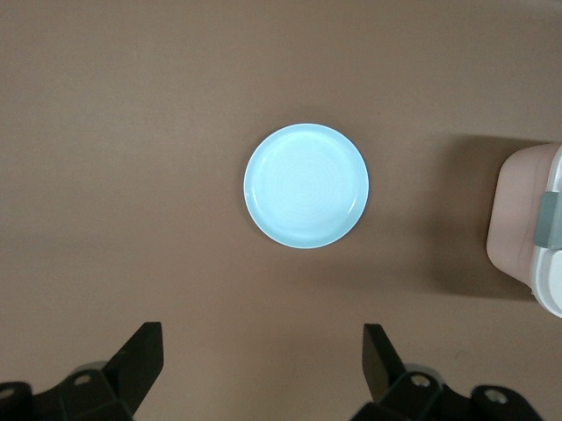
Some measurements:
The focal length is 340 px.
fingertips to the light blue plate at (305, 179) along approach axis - 36.3 cm
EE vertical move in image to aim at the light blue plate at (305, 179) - up
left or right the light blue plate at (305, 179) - right
